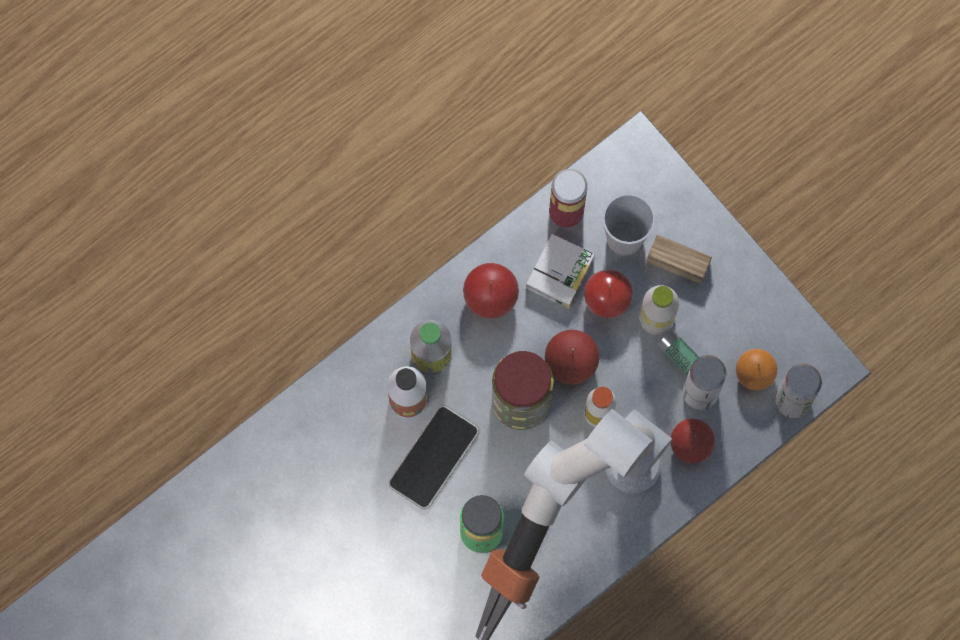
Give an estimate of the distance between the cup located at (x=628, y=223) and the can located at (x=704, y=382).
1.1 feet
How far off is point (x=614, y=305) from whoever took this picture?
13.0 feet
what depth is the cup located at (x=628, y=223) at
13.3 feet
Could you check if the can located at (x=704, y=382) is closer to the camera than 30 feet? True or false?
true
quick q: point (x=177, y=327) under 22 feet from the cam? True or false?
true
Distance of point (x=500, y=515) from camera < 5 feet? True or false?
false
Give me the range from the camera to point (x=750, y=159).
15.5 feet
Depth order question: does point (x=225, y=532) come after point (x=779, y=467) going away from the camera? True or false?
false
